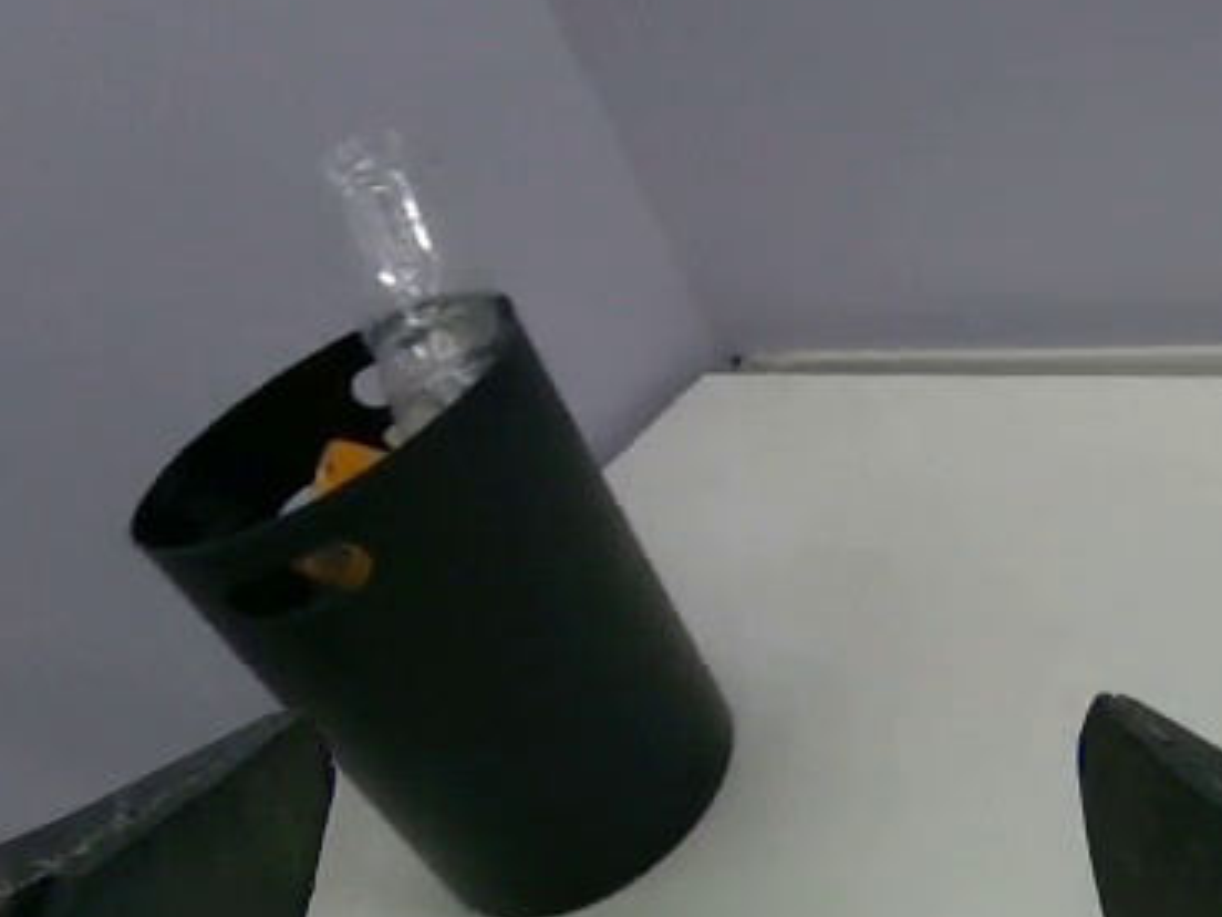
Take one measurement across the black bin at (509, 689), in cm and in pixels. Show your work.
True size ≈ 30.3 cm
Edge pixels: (281, 376), (686, 829)
Size in pixels = sqrt((686 - 281)^2 + (829 - 376)^2) = 608 px
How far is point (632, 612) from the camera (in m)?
0.59
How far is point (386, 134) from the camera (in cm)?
87.7
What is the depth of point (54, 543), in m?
0.76
